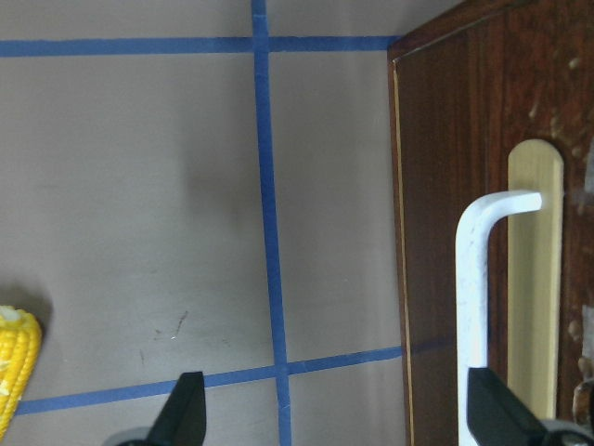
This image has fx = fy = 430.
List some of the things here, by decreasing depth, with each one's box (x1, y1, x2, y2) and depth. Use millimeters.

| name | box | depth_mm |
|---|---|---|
| yellow corn cob | [0, 306, 41, 441] | 263 |
| brown wooden door | [390, 0, 594, 446] | 206 |

